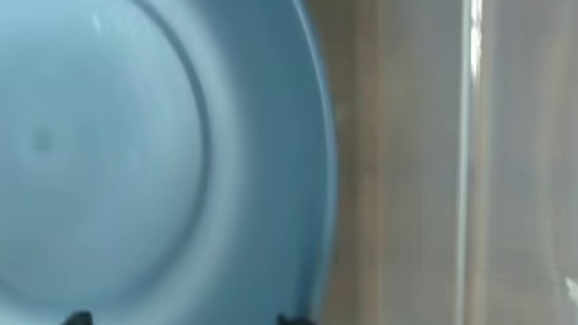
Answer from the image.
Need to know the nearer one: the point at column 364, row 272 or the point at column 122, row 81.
point at column 122, row 81
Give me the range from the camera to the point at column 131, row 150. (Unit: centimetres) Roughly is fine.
19
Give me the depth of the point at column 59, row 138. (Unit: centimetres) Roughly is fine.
19
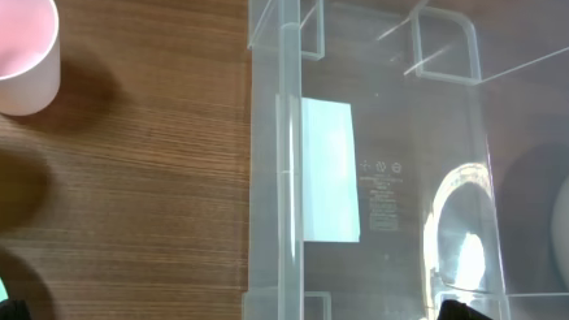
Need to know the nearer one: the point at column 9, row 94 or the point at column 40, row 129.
point at column 9, row 94
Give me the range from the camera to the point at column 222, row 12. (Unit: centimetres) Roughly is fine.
37
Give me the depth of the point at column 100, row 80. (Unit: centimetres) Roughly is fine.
32
